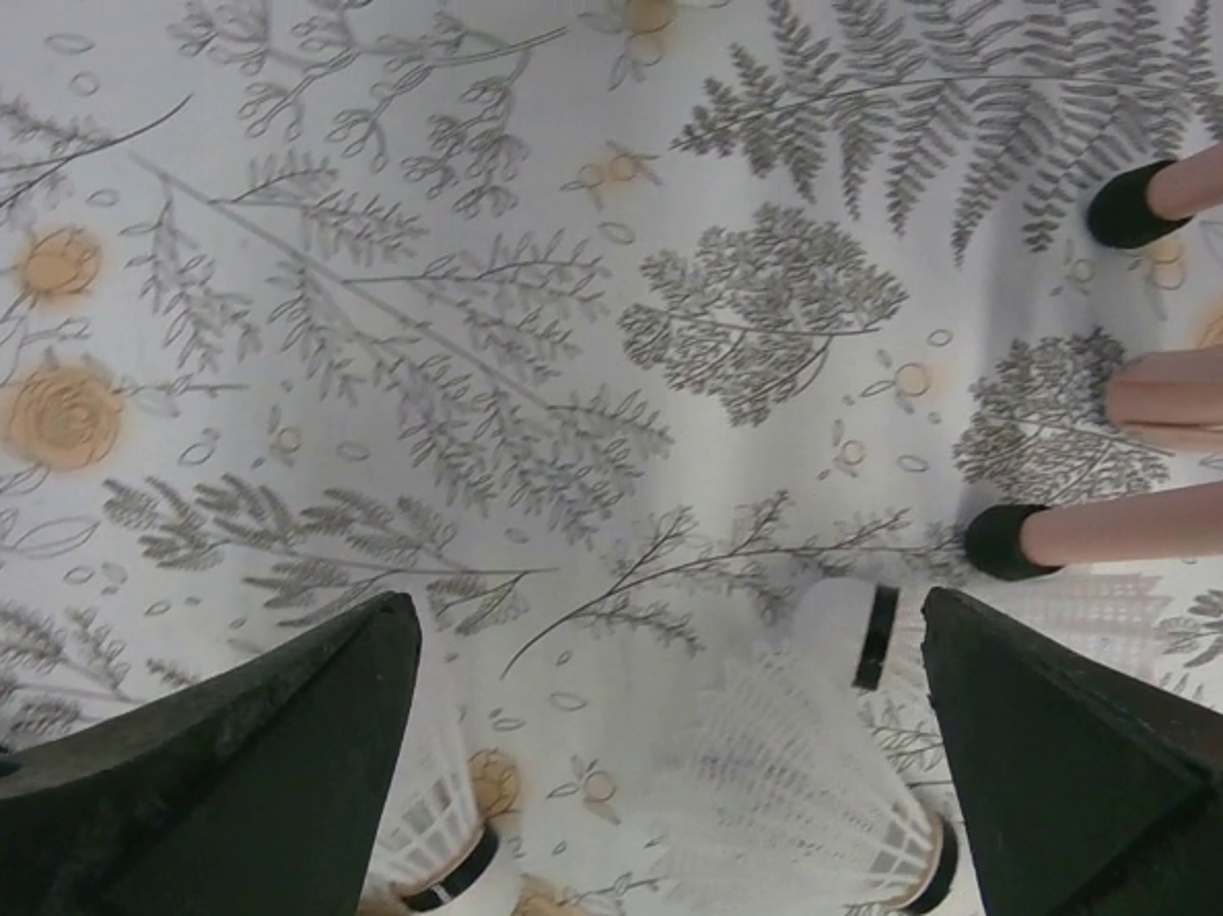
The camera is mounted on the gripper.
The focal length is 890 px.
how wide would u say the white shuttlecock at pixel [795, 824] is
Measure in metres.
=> 0.066m
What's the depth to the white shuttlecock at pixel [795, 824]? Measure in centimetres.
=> 23.3cm
